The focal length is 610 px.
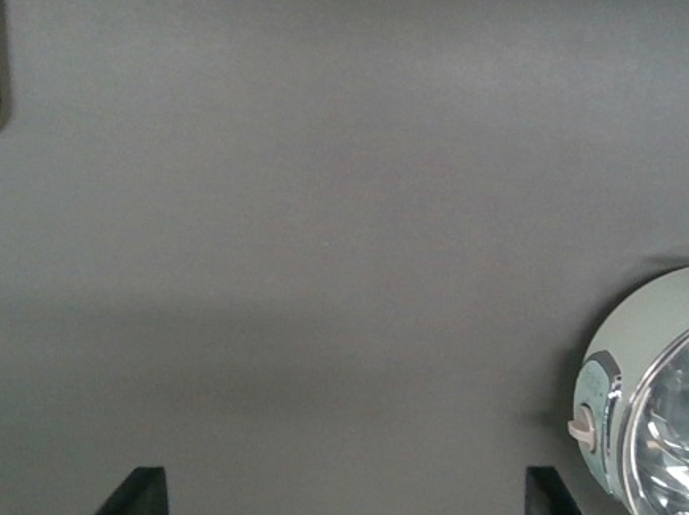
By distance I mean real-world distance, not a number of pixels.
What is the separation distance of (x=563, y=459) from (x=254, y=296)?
1.137 feet

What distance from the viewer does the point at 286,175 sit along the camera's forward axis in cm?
57.1

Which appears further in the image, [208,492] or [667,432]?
[208,492]

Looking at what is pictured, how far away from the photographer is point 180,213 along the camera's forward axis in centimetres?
58.8

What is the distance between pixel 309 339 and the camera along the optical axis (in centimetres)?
59.8

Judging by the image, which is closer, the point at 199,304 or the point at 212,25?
the point at 212,25

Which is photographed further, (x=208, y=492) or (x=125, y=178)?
(x=208, y=492)

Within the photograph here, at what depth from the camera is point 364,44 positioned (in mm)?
542

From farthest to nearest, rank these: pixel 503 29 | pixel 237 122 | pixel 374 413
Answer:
pixel 374 413 → pixel 237 122 → pixel 503 29

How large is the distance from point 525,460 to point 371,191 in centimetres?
31.0

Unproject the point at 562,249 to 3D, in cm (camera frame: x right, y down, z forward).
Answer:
(20.2, -0.7, 55.7)

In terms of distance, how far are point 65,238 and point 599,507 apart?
59.7cm

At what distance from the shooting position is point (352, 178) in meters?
0.565

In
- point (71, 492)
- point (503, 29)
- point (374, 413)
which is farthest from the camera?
point (71, 492)

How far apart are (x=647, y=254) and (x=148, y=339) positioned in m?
0.486

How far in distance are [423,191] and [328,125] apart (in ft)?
0.344

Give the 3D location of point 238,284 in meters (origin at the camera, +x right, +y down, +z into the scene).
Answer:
(-0.101, 0.026, 0.594)

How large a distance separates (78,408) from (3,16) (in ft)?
1.257

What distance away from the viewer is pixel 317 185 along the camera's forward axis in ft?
1.867

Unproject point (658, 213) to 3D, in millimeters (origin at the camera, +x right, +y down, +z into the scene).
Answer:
(286, -40, 541)

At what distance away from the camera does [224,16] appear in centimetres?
55.1

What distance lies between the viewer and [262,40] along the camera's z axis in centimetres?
55.1

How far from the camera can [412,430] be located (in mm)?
604
